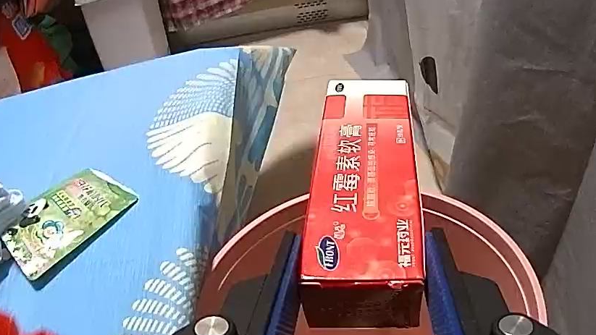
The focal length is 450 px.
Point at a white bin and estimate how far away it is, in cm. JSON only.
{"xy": [118, 1], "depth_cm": 95.4}
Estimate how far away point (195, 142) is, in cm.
38.9
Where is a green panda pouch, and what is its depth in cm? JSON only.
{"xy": [74, 210], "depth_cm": 31.7}
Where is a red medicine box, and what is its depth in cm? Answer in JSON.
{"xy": [363, 213], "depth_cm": 12.4}
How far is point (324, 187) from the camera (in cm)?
13.4
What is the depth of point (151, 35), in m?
1.070
